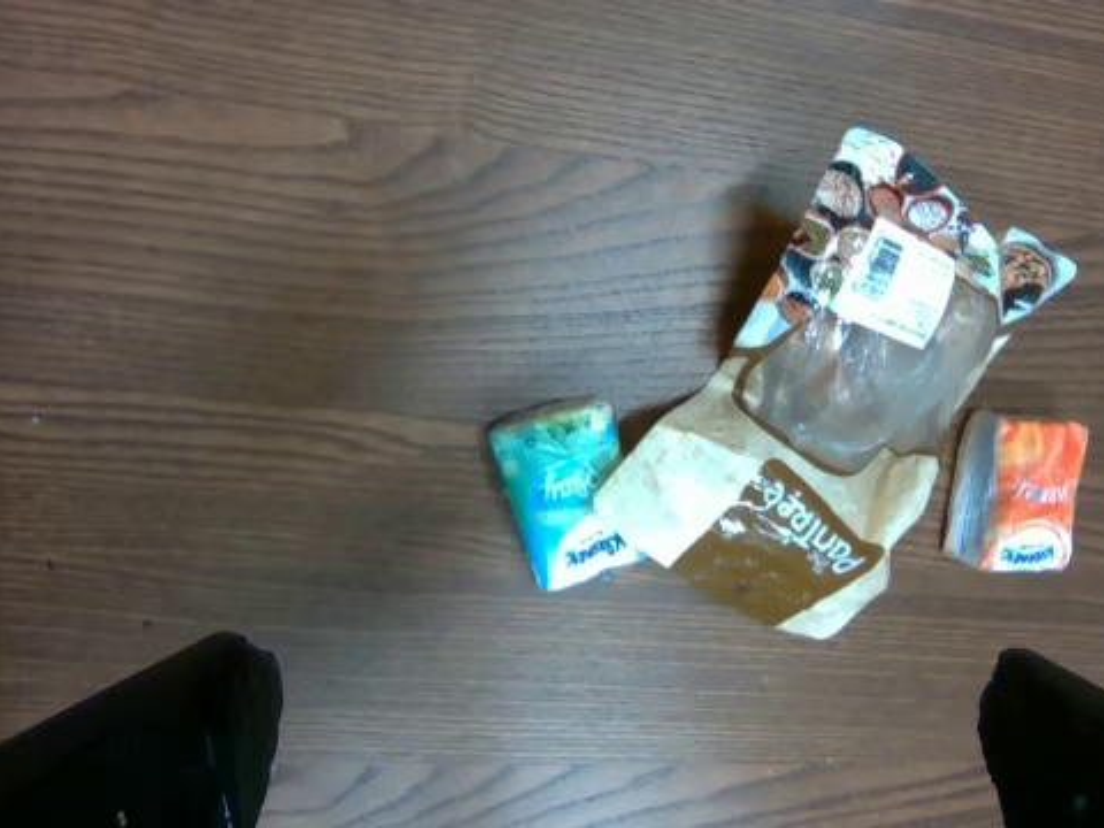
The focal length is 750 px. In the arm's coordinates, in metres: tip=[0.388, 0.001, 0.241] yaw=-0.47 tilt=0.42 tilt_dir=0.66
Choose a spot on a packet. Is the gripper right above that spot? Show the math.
Packet: pixel (557, 445)
Spot straight below the gripper: (523, 459)
Error right in the picture ≈ 0.014 m
Error up in the picture ≈ 0.006 m
Picture right, in the arm's axes = (cos(yaw), sin(yaw)) = (cos(-0.47), sin(-0.47)) = (0.892, -0.453)
Picture up, in the arm's axes = (-sin(yaw), cos(yaw)) = (0.453, 0.892)
Move = error right × picture right + error up × picture up = 0.014 × (0.892, -0.453) + 0.006 × (0.453, 0.892) = (0.015, -0.001) m
Goal = tip + move = (0.388, 0.001) + (0.015, -0.001) = (0.403, 0.000) m
Length of the move = √(0.015² + (-0.001)²) = 0.015 m
Lined up (within 0.02 m)? 0.015 < 0.02, so yes
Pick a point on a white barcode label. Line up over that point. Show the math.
White barcode label: pixel (900, 277)
Spot straight below the gripper: (523, 459)
Error right in the picture ≈ 0.145 m
Error up in the picture ≈ 0.075 m
Picture right, in the arm's axes = (cos(yaw), sin(yaw)) = (cos(-0.47), sin(-0.47)) = (0.892, -0.453)
Picture up, in the arm's axes = (-sin(yaw), cos(yaw)) = (0.453, 0.892)
Move = error right × picture right + error up × picture up = 0.145 × (0.892, -0.453) + 0.075 × (0.453, 0.892) = (0.163, 0.001) m
Goal = tip + move = (0.388, 0.001) + (0.163, 0.001) = (0.551, 0.002) m
Length of the move = √(0.163² + 0.001²) = 0.163 m
Lined up to begin with (within 0.02 m)? 0.163 ≥ 0.02, so no
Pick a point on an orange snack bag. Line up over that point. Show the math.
Orange snack bag: pixel (1017, 474)
Spot straight below the gripper: (523, 459)
Error right in the picture ≈ 0.230 m
Error up in the picture ≈ -0.011 m
Picture right, in the arm's axes = (cos(yaw), sin(yaw)) = (cos(-0.47), sin(-0.47)) = (0.892, -0.453)
Picture up, in the arm's axes = (-sin(yaw), cos(yaw)) = (0.453, 0.892)
Move = error right × picture right + error up × picture up = 0.230 × (0.892, -0.453) + (-0.011) × (0.453, 0.892) = (0.200, -0.114) m
Goal = tip + move = (0.388, 0.001) + (0.200, -0.114) = (0.588, -0.113) m
Length of the move = √(0.200² + (-0.114)²) = 0.230 m
Lined up to begin with (within 0.02 m)? 0.230 ≥ 0.02, so no
